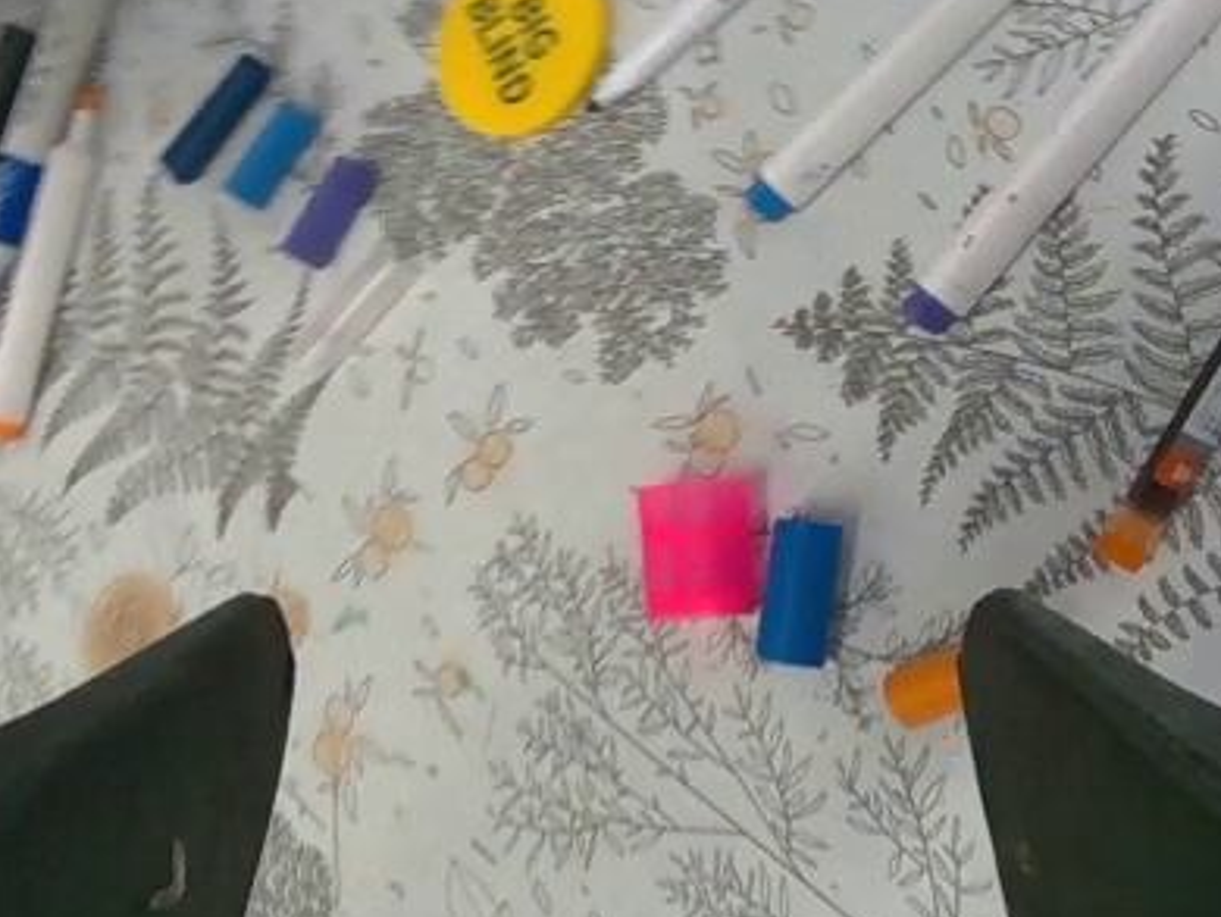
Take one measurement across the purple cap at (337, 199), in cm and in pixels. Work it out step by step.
Actual size: about 3.2 cm
Opposite edges: (301, 262), (361, 159)
Apparent size = sqrt((361 - 301)^2 + (262 - 159)^2) = 119 px
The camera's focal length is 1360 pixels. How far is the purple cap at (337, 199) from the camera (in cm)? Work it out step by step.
Distance = focal length * actual size / apparent size = 1360 * 3.2 / 119 = 36.6 cm
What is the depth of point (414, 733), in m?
0.343
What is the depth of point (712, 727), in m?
0.305
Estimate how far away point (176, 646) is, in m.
0.123
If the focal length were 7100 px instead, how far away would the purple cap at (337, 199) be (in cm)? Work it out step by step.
Distance = focal length * actual size / apparent size = 7100 * 3.2 / 119 = 190.9 cm
